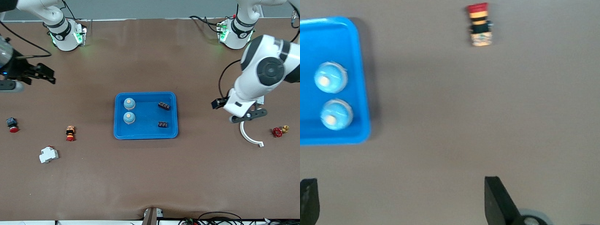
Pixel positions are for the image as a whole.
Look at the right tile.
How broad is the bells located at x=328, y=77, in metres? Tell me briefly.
The breadth of the bells located at x=328, y=77 is about 0.061 metres.
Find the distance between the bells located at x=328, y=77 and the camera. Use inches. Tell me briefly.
Along the camera's viewing axis, the bells located at x=328, y=77 is 22.0 inches out.
